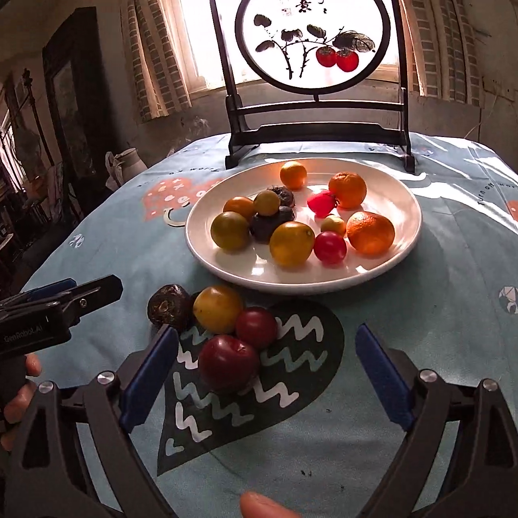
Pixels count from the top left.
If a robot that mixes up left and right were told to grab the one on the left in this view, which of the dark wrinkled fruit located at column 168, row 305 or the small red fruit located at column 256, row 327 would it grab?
the small red fruit
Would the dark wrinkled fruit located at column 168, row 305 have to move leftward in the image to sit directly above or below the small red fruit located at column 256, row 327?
no
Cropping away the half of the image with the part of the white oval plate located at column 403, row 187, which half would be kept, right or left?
left
